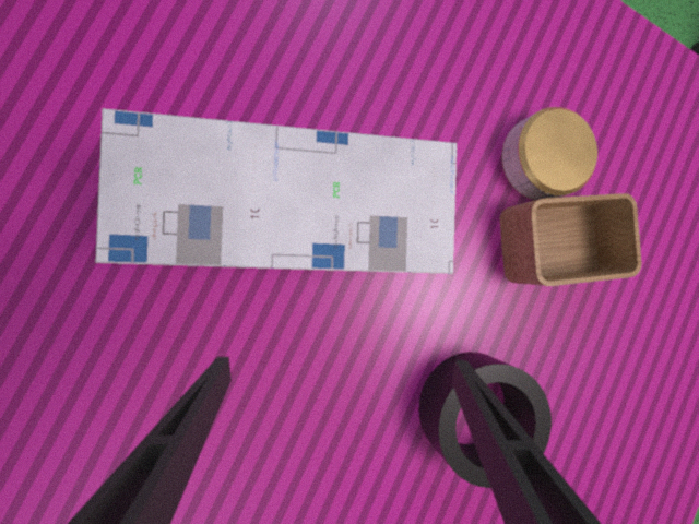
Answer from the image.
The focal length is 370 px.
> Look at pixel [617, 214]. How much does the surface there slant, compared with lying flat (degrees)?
90 deg
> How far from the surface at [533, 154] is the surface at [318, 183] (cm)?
24 cm
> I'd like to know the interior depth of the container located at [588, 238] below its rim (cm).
4 cm
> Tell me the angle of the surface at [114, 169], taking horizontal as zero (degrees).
0 deg
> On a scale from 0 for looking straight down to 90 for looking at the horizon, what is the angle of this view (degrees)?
10 deg
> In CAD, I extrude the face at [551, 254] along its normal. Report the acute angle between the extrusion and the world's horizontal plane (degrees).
90 deg
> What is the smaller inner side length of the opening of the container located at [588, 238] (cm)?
7 cm
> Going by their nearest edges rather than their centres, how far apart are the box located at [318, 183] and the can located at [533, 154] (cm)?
11 cm
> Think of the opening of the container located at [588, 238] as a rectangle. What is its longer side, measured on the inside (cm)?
10 cm
